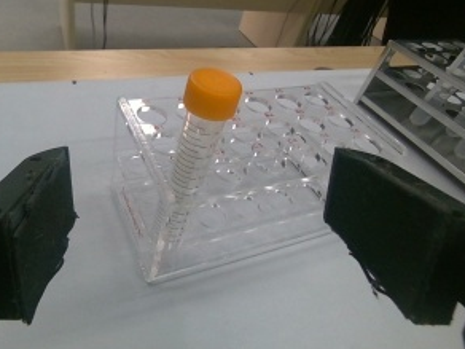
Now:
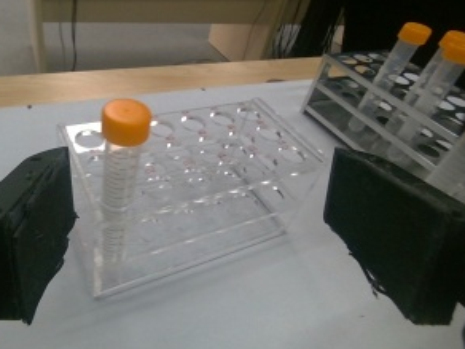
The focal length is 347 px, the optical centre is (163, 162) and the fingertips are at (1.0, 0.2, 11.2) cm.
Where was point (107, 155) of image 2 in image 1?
[185, 130]
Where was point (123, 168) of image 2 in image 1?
[203, 145]
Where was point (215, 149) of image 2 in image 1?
[284, 133]
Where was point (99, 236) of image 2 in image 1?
[164, 219]
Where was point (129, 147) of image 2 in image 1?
[215, 121]
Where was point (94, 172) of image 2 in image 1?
[161, 150]
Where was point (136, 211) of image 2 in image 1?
[203, 194]
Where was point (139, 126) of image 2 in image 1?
[229, 98]
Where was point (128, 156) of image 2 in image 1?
[210, 133]
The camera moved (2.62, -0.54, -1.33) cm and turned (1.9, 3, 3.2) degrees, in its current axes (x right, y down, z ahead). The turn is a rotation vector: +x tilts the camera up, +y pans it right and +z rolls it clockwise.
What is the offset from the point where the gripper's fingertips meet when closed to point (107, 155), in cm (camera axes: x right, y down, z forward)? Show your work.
Match in image 1: (185, 130)
Lens distortion: small
Without the rotation = (185, 130) rotated by (-1.9, -3, -3.2) degrees = (165, 141)
Disparity in x = 165 − 107 = 58 px
Pixels from centre = 165 − 163 = 2 px
Depth = (focal length × move right − pixels from centre × move ahead) / disparity = (347 × 2.62 − 2 × (-1.33)) / 58 = (909.14 − (-2.66)) / 58 = 911.8 / 58 = 15.7 cm
Right of the camera = (x − centre x) × depth / focal length = (107 − 163) × 15.7 / 347 = -2.5 cm
Down from the camera = (y − centre y) × depth / focal length = (155 − 162) × 15.7 / 347 = -0.3 cm
From the fingertips = (right, down, depth) − fingertips = (-2.5, -0.3, 15.7) − (1.0, 0.2, 11.2) = (-3.5, -0.5, 4.5) cm
Between the fingers? no
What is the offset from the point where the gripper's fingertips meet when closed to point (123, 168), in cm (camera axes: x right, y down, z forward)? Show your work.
Match in image 1: (203, 145)
Lens distortion: small
Without the rotation = (203, 145) rotated by (-1.9, -3, -3.2) degrees = (184, 155)
Disparity in x = 184 − 123 = 61 px
Pixels from centre = 184 − 163 = 21 px
Depth = (focal length × move right − pixels from centre × move ahead) / disparity = (347 × 2.62 − 21 × (-1.33)) / 61 = (909.14 − (-27.93)) / 61 = 937.07 / 61 = 15.4 cm
Right of the camera = (x − centre x) × depth / focal length = (123 − 163) × 15.4 / 347 = -1.8 cm
Down from the camera = (y − centre y) × depth / focal length = (168 − 162) × 15.4 / 347 = 0.3 cm
From the fingertips = (right, down, depth) − fingertips = (-1.8, 0.3, 15.4) − (1.0, 0.2, 11.2) = (-2.8, 0.1, 4.2) cm
Between the fingers? no
